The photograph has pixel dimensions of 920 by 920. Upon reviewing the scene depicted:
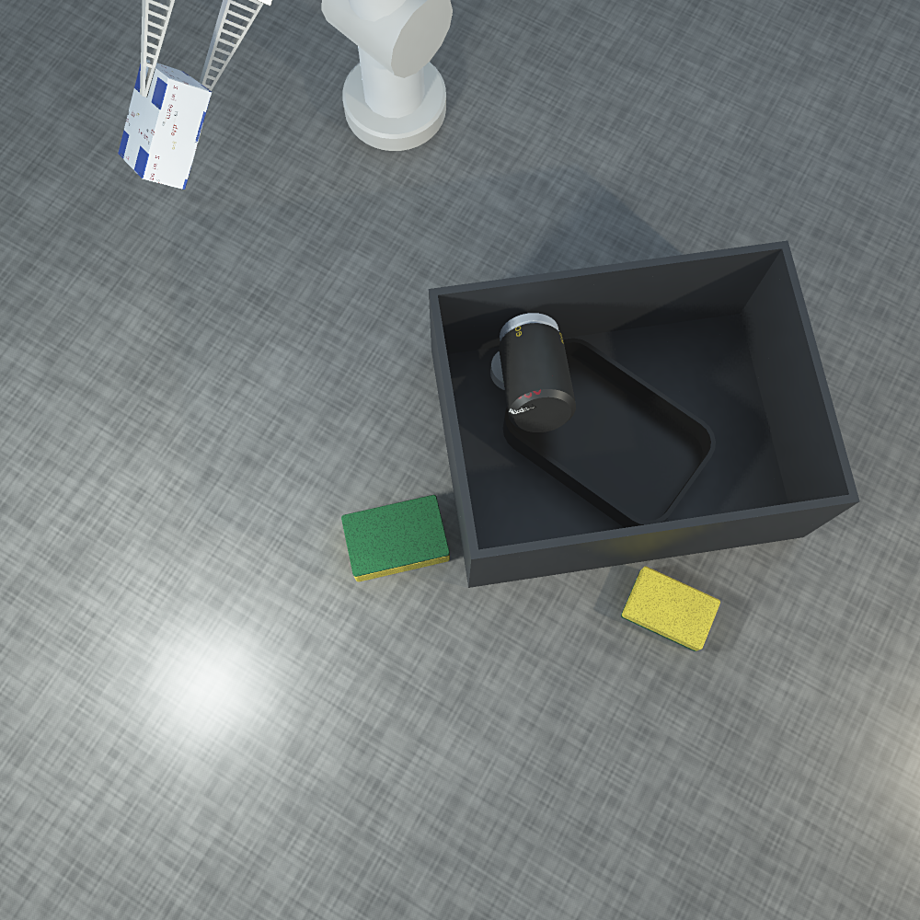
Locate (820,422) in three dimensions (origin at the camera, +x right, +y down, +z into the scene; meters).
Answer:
(0.383, -0.040, 1.066)

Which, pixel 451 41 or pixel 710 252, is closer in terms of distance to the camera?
pixel 710 252

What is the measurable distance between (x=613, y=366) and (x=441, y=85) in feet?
1.48

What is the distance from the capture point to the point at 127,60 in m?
1.36

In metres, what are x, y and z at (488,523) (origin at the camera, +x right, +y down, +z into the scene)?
(0.033, 0.074, 1.180)

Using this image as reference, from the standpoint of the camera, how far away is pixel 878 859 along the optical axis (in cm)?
107.9

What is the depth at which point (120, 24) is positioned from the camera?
1.38 meters

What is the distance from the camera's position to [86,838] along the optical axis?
1079mm

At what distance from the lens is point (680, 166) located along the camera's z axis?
4.345ft

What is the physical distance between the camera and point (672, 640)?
3.747 ft

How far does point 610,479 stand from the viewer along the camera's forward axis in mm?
1193

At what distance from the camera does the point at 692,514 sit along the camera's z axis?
1.19m

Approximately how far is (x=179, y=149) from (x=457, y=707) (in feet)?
2.15

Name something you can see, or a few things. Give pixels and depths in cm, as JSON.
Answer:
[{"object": "box", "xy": [165, 126], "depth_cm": 95.4}, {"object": "jar", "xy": [535, 373], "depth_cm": 107.0}]

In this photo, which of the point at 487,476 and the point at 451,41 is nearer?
the point at 487,476

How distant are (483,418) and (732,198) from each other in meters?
0.45

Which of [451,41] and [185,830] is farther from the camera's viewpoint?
[451,41]

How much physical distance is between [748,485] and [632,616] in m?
0.22
